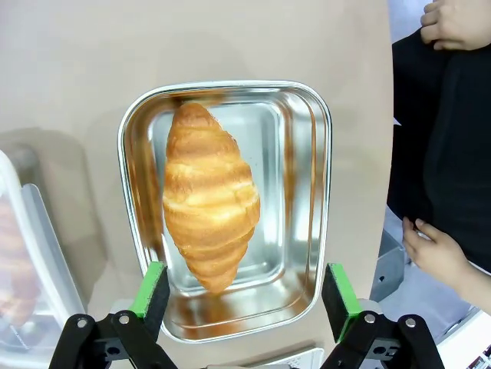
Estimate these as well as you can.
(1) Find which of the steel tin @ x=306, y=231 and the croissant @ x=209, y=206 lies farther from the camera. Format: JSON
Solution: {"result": "steel tin"}
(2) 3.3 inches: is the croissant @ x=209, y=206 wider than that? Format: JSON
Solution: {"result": false}
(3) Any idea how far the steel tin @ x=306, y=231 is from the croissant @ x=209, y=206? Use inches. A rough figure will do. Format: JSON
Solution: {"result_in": 3}
